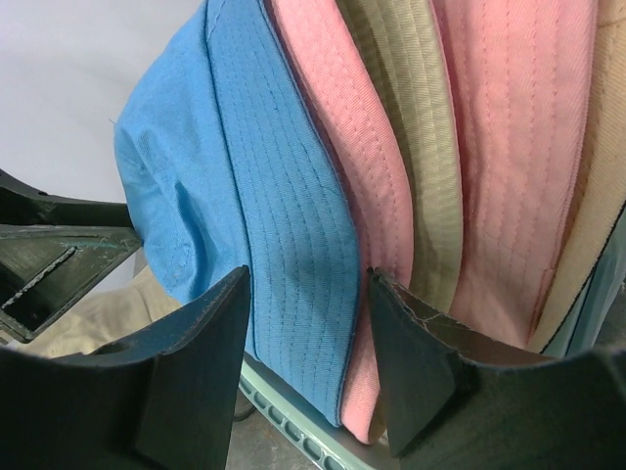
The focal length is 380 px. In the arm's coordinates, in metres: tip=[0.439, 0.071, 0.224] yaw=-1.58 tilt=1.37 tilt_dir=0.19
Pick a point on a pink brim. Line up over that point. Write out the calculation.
Pink brim: at (333, 147)
Where the gripper would land: (313, 280)
Offset right in the image ≈ 0.031 m
Offset up in the image ≈ 0.036 m
Image right, in the arm's axes = (cos(yaw), sin(yaw)) = (cos(-1.58), sin(-1.58)) = (-0.009, -1.000)
Image up, in the arm's axes = (-sin(yaw), cos(yaw)) = (1.000, -0.009)
Move = offset right * image right + offset up * image up = 0.031 * (-0.009, -1.000) + 0.036 * (1.000, -0.009) = (0.036, -0.031) m
Goal = tip + move = (0.439, 0.071) + (0.036, -0.031) = (0.475, 0.040) m
Distance to move = sqrt(0.036^2 + (-0.031)^2) = 0.048 m
Lined up before the move (within 0.02 m)? 0.048 >= 0.02, so no
